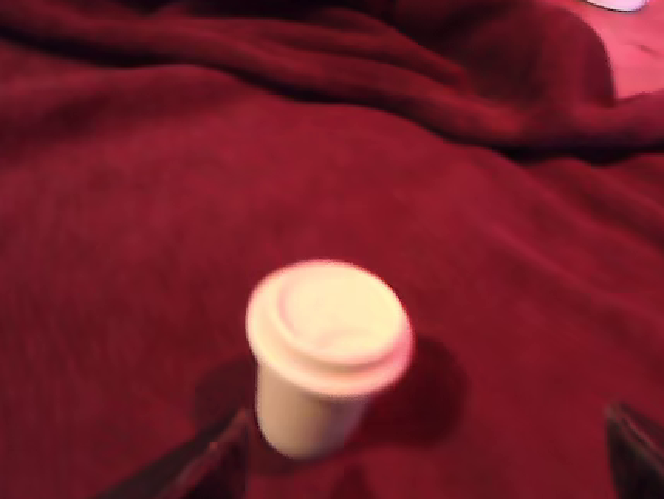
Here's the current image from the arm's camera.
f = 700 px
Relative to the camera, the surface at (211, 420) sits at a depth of 17 centimetres.
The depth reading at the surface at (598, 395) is 20 centimetres.
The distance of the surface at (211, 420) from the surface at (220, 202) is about 8 centimetres.
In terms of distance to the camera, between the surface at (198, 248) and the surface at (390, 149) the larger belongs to the surface at (390, 149).
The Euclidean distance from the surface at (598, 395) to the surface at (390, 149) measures 12 centimetres.
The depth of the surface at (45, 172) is 22 centimetres.
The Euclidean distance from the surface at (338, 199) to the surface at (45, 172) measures 9 centimetres.
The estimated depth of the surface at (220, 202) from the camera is 23 centimetres.
